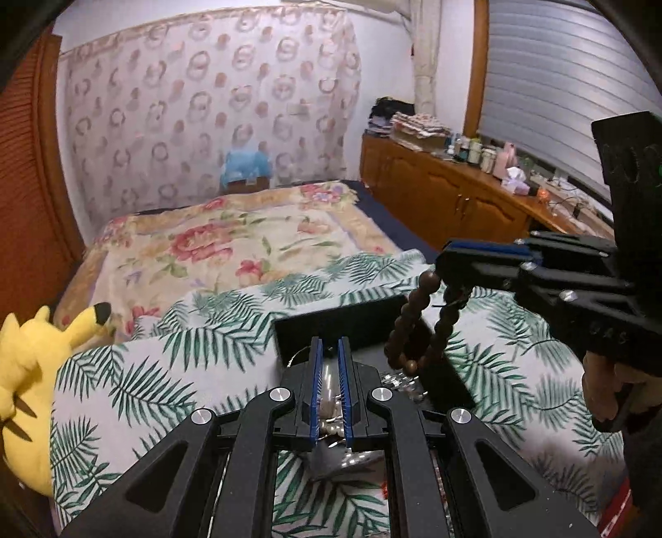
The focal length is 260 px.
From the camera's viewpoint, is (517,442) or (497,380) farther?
(497,380)

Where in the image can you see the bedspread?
(165, 372)

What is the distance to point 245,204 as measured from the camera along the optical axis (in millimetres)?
1153

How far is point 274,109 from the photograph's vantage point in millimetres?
1541

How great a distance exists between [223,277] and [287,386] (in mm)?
739

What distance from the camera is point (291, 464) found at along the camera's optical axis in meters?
0.163

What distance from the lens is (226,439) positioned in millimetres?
62

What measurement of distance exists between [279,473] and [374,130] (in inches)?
87.86

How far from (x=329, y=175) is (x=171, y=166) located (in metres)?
1.276

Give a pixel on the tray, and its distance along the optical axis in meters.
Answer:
[352, 327], 0.236 meters

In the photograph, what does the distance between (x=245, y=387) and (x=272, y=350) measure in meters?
0.048

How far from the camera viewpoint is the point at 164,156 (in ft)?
4.555

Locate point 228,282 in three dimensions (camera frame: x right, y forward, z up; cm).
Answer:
(-31.3, 73.5, -0.1)

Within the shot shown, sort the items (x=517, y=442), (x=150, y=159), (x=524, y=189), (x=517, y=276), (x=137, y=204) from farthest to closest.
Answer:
(x=137, y=204) > (x=150, y=159) > (x=524, y=189) > (x=517, y=442) > (x=517, y=276)

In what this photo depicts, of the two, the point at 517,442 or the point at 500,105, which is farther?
the point at 500,105

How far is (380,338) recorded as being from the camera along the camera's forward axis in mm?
256

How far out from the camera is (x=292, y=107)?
1574mm

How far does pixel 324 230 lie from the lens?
1007 millimetres

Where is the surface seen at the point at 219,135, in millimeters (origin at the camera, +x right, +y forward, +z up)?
(-811, 1507, 1067)
